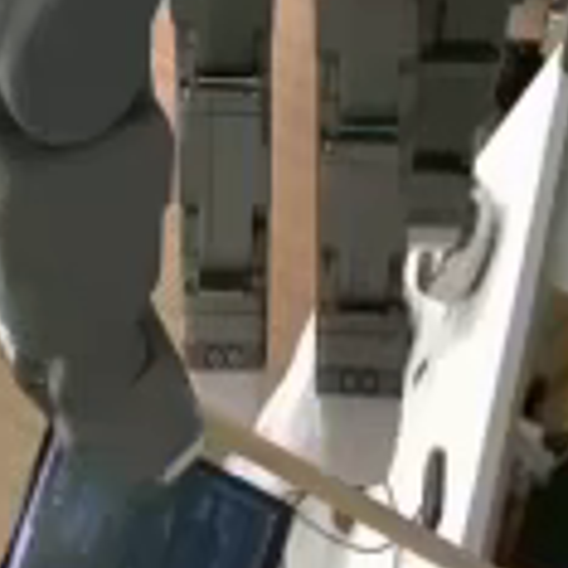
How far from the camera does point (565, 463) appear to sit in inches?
34.42

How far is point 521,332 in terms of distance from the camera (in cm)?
56.6

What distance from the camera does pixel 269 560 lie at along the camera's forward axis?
0.821 m

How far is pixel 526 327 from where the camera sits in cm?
56.8

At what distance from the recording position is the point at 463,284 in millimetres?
675

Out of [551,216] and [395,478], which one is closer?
[551,216]

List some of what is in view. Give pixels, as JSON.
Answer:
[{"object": "chopstick", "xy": [400, 526]}]

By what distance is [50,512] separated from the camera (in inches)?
33.41

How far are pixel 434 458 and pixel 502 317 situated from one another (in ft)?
0.385

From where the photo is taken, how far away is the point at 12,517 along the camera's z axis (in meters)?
2.419

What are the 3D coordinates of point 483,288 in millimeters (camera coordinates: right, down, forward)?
(202, 4, 662)

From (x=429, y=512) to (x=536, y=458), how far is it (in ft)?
1.435

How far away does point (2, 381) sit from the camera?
252.3cm

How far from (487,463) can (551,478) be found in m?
0.427

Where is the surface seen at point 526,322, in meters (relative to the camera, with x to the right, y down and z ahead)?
(0.213, 0.026, 0.569)

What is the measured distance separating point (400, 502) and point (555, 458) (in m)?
0.339
